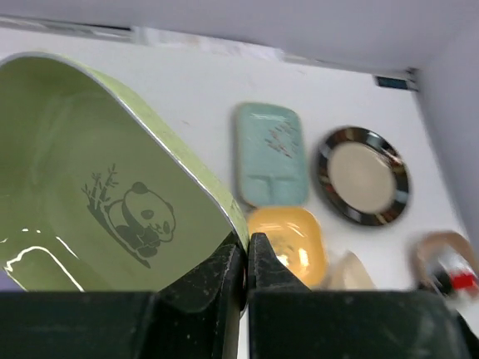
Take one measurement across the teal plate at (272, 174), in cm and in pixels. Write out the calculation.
Real size ≈ 13.3 cm
Opposite edges: (237, 155), (304, 154)
Apparent size = sqrt((304 - 237)^2 + (155 - 154)^2) = 67 px
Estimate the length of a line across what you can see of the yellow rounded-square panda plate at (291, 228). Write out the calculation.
Real size ≈ 14.5 cm
Opposite edges: (264, 208), (326, 266)
Apparent size = sqrt((326 - 264)^2 + (266 - 208)^2) = 85 px
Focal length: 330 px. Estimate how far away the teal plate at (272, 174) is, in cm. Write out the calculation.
Depth = focal length * real size / apparent size = 330 * 13.3 / 67 = 65.5 cm
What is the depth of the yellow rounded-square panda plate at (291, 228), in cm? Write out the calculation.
Depth = focal length * real size / apparent size = 330 * 14.5 / 85 = 56.3 cm
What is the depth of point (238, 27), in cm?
67.8
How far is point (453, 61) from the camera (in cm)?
79.4
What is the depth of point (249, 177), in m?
0.589
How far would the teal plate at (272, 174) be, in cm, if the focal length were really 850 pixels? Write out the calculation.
Depth = focal length * real size / apparent size = 850 * 13.3 / 67 = 168.7 cm
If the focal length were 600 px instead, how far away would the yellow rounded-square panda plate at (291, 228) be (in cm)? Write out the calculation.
Depth = focal length * real size / apparent size = 600 * 14.5 / 85 = 102.4 cm
